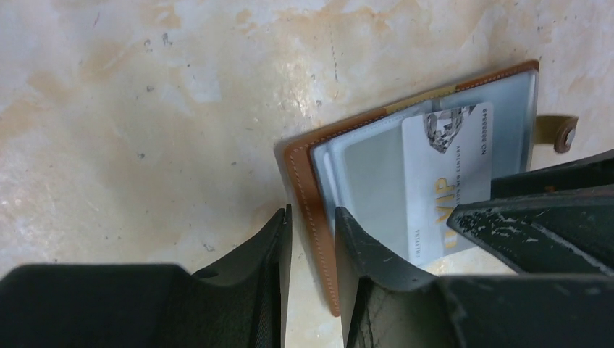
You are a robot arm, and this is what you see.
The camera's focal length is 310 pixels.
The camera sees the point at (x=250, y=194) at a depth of 0.144 m.
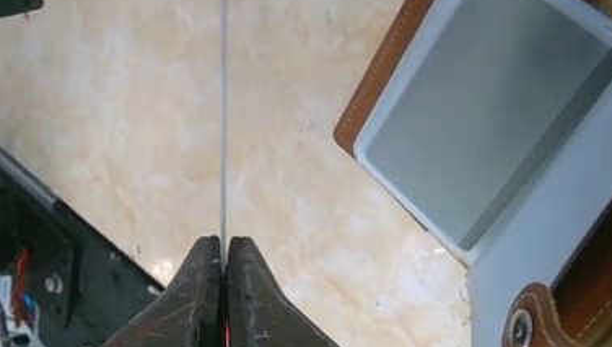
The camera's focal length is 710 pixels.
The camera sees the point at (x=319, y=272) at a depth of 0.322 m.
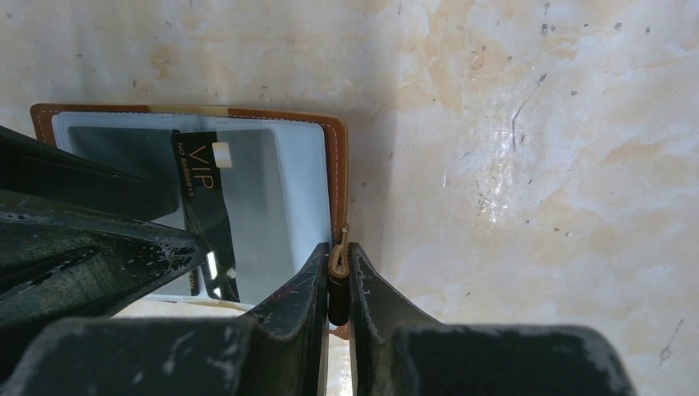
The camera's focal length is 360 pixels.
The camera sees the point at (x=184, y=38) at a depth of 0.153 m.
